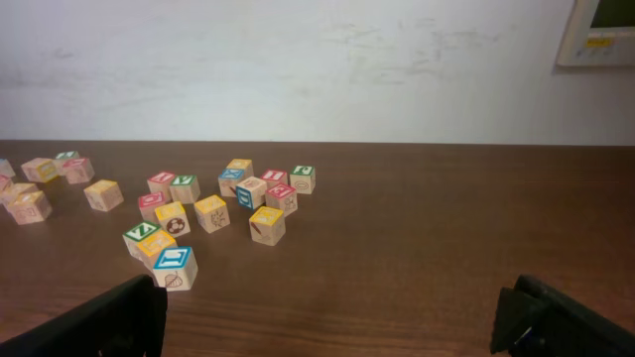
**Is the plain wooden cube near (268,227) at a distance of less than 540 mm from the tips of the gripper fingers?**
Yes.

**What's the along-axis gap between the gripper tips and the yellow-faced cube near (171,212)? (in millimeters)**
258

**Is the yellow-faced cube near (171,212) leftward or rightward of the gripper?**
left

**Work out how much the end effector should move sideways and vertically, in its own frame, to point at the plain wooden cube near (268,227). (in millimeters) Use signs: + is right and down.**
(-53, 128)

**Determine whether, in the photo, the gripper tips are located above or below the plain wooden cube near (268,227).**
Below.

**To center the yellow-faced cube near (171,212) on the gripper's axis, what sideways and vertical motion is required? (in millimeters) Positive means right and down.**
(-173, 125)

